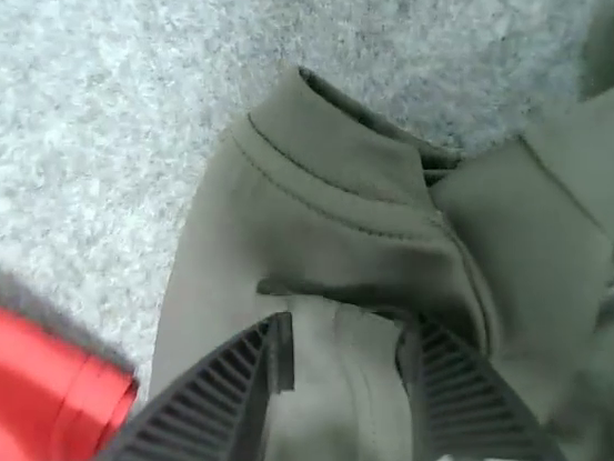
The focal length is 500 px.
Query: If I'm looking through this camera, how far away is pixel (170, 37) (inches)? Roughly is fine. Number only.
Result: 6
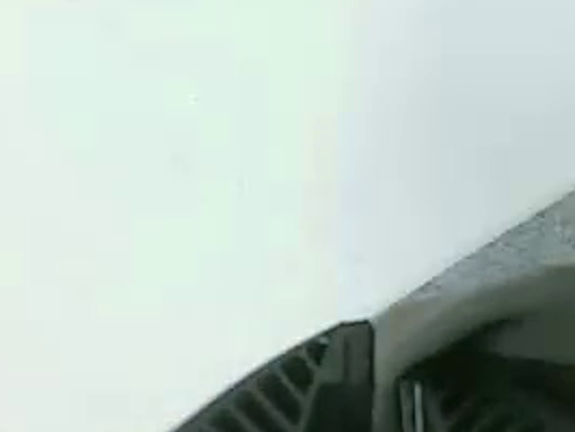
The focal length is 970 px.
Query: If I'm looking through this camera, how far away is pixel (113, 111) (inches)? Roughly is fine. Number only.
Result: 19
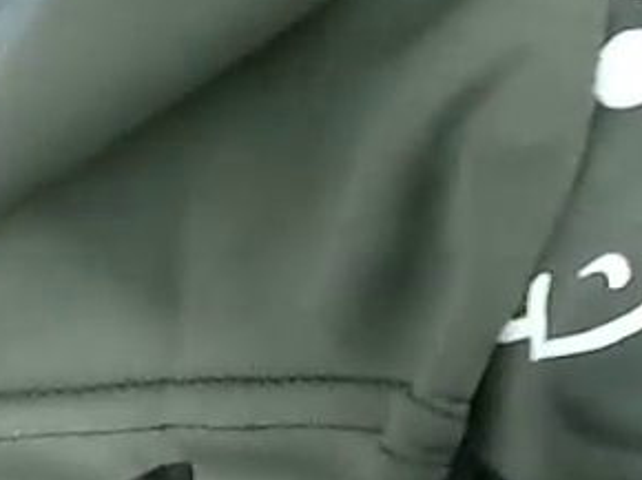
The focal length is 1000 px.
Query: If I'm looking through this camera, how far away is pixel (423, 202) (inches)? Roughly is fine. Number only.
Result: 5
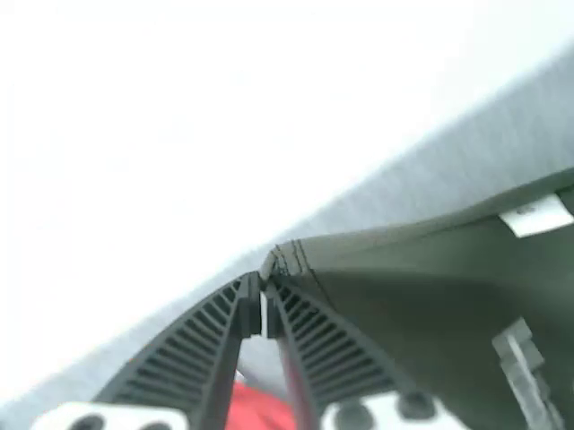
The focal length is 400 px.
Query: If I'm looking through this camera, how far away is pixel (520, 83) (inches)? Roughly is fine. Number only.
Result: 16
